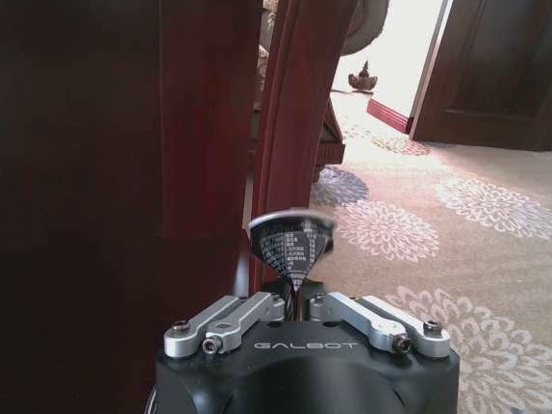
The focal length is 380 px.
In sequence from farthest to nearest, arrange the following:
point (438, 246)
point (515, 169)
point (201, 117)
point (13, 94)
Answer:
point (515, 169) > point (438, 246) > point (201, 117) > point (13, 94)

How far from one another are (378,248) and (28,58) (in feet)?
2.89

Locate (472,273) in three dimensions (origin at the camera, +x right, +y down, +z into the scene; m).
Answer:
(0.517, 0.176, 0.986)

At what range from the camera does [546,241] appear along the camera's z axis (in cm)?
119.1

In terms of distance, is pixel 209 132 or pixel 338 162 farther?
pixel 338 162

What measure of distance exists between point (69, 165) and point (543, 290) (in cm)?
113.3

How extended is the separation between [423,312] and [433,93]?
1349mm

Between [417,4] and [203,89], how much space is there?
1680 millimetres

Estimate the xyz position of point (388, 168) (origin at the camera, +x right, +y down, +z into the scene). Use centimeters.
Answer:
(46.8, -15.9, 156.7)

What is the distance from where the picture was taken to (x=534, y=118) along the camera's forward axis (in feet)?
6.45

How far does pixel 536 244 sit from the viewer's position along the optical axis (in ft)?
3.83

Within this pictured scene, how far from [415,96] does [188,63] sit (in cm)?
158.1

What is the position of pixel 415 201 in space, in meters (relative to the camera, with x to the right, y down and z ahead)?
(0.495, -0.019, 1.327)

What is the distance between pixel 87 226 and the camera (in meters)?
0.72

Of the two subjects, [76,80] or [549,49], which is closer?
[76,80]

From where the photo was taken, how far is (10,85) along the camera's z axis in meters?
0.57

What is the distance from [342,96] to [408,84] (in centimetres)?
74.3

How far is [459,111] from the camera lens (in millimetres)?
1890

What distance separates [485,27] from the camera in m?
1.70

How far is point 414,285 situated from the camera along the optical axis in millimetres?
915

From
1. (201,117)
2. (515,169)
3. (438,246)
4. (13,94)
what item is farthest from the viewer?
(515,169)

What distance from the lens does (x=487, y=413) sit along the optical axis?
635 millimetres

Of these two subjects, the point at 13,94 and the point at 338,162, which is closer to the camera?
the point at 13,94
